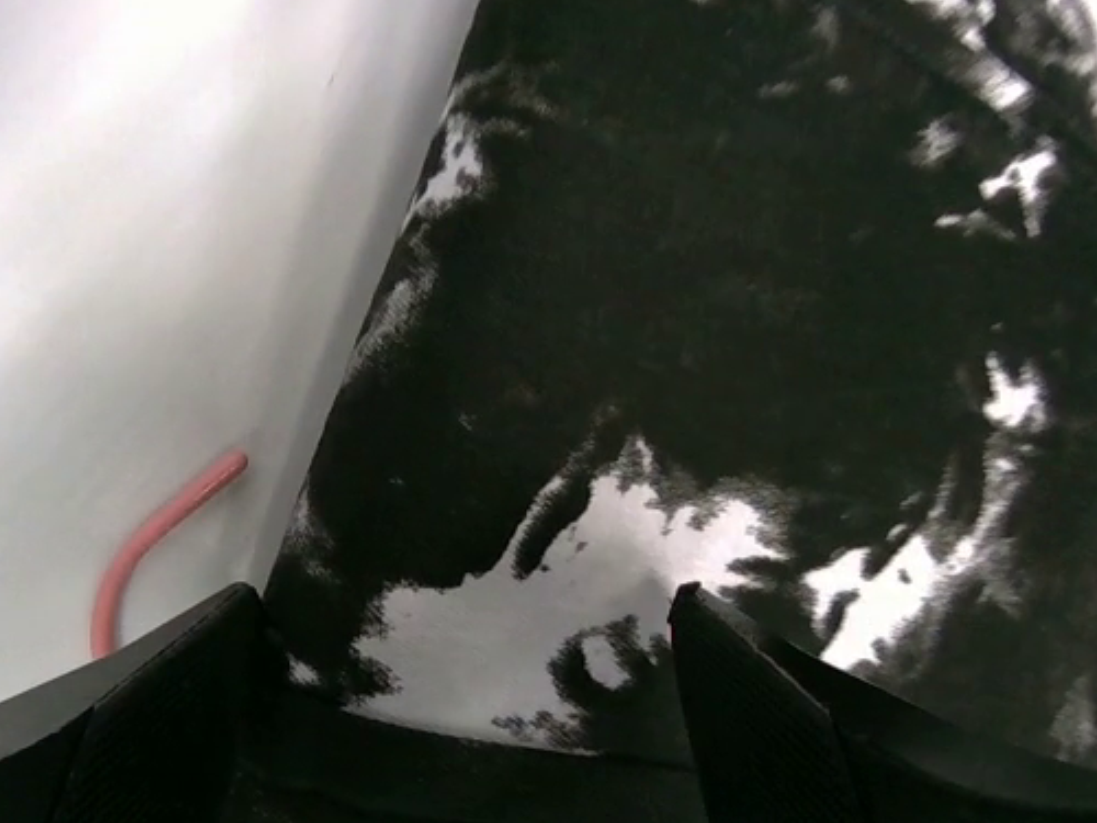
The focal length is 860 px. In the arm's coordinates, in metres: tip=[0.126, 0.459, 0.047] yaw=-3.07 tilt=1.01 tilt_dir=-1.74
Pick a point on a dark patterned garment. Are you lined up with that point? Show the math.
Dark patterned garment: pixel (768, 303)
Where the gripper would land if it went straight down: (467, 602)
Error right in the image ≈ 0.049 m
Error up in the image ≈ 0.053 m
Image right, in the arm's axes = (cos(yaw), sin(yaw)) = (cos(-3.07), sin(-3.07)) = (-0.997, -0.072)
Image up, in the arm's axes = (-sin(yaw), cos(yaw)) = (0.072, -0.997)
Move = error right × image right + error up × image up = 0.049 × (-0.997, -0.072) + 0.053 × (0.072, -0.997) = (-0.045, -0.056) m
New position = tip + move = (0.126, 0.459) + (-0.045, -0.056) = (0.081, 0.403) m
Length of the move = √((-0.045)² + (-0.056)²) = 0.072 m
Lined up (within 0.02 m)? 0.072 ≥ 0.02, so no
